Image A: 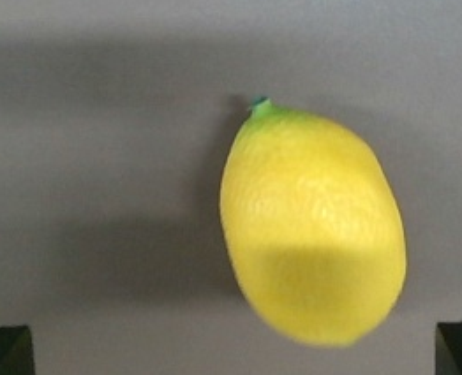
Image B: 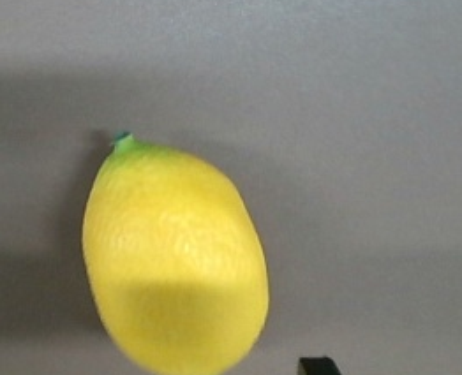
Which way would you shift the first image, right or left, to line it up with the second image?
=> left
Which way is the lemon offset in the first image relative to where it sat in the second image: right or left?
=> right
